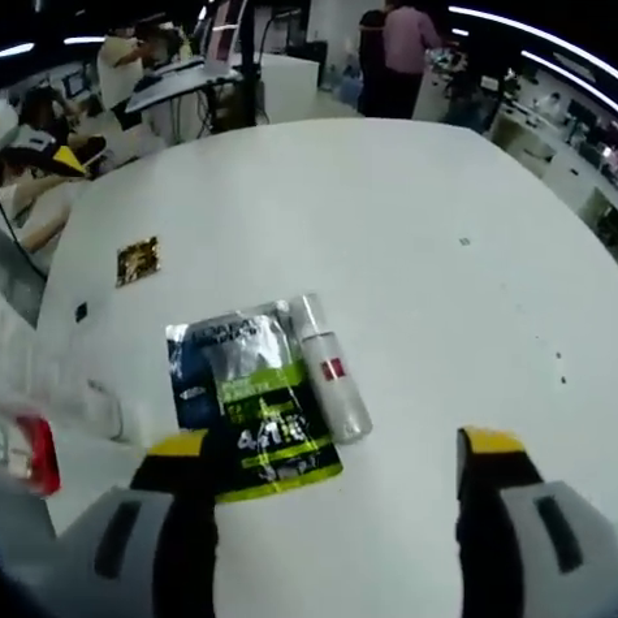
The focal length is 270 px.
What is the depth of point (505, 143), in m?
2.012
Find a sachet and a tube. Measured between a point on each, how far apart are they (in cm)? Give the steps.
Sachet: pixel (249, 402), depth ≈ 19.8 cm
Tube: pixel (333, 384), depth ≈ 18.9 cm
Offset in the image plane ≈ 6.9 cm
Depth offset = 19.8 - 18.9 = 0.9 cm
Straight-line distance = √(offset in the image plane² + depth offset²) = √(6.9² + 0.9²) = 7.0 cm
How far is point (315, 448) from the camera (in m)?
0.186
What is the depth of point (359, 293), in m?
0.270
